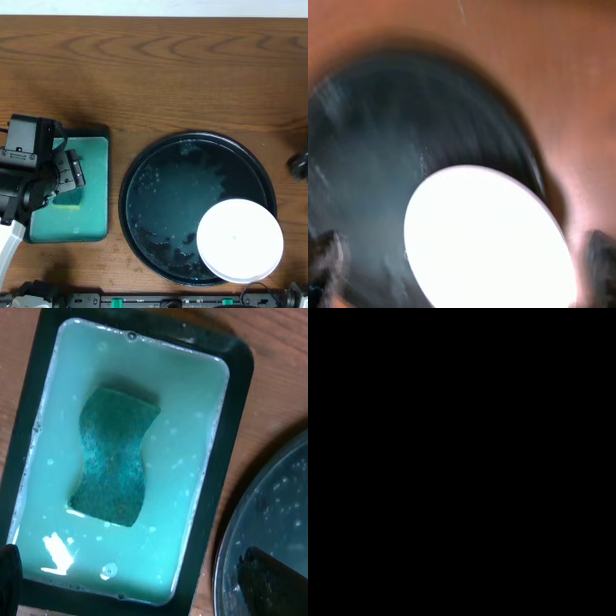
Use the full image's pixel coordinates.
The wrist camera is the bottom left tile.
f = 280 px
how far in front of the tool tip is the green rectangular tray seen at 27,435, along the approach 6.9 inches
Which way is the green rectangular tray seen at 27,435 from the gripper, left or right? left
In 3D, how far are the fingertips from the teal sponge seen at 111,455? 6.3 inches
